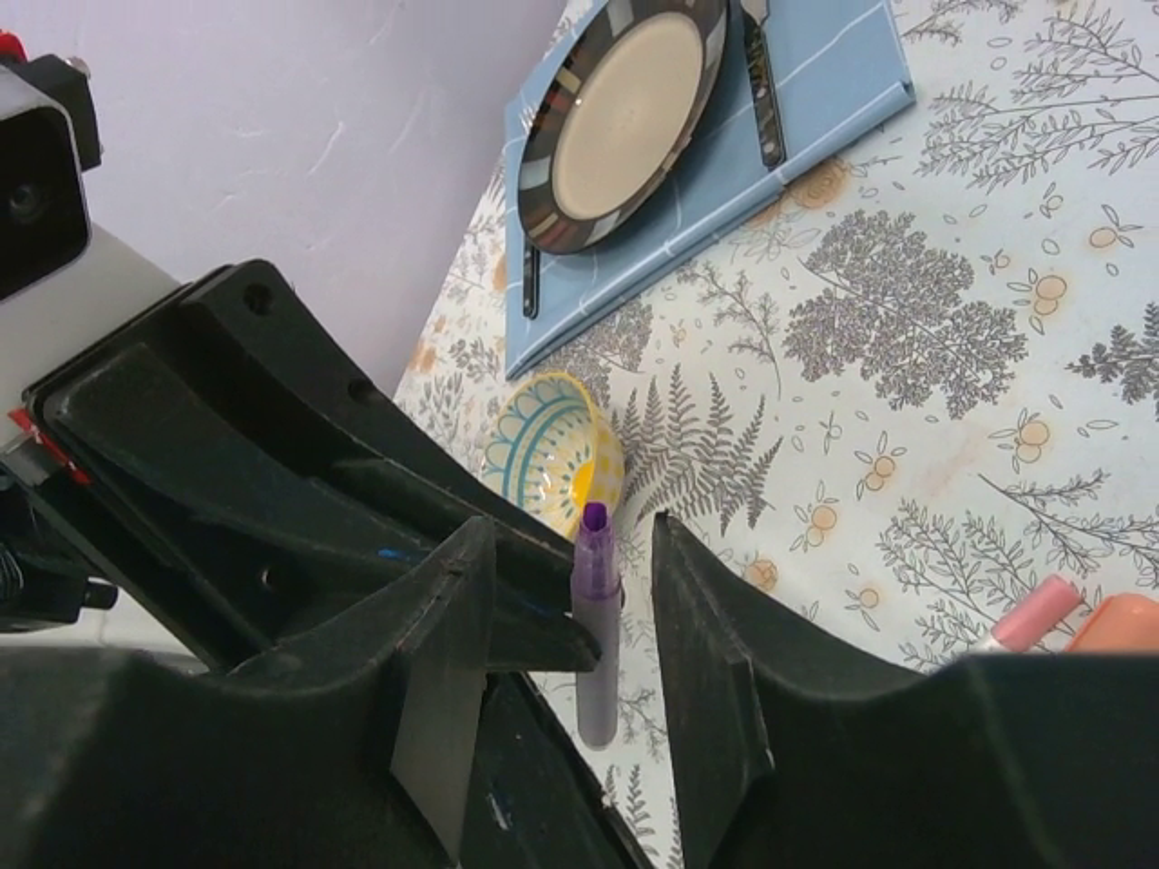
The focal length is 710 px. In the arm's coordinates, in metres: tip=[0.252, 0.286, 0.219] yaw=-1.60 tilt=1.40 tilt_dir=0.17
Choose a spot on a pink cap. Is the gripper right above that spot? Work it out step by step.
Pink cap: pixel (1053, 601)
Where the gripper would land: (978, 639)
Gap right in the picture ~ 0.029 m
Gap up in the picture ~ 0.009 m
Picture right, in the arm's axes = (cos(yaw), sin(yaw)) = (cos(-1.60), sin(-1.60)) = (-0.029, -1.000)
Picture up, in the arm's axes = (-sin(yaw), cos(yaw)) = (1.000, -0.029)
Move = gap right * picture right + gap up * picture up = 0.029 * (-0.029, -1.000) + 0.009 * (1.000, -0.029) = (0.008, -0.029) m
Goal = tip + move = (0.252, 0.286) + (0.008, -0.029) = (0.260, 0.257) m
Distance to move = sqrt(0.008**2 + (-0.029)**2) = 0.030 m
Lined up (within 0.02 m)? 0.030 >= 0.02, so no
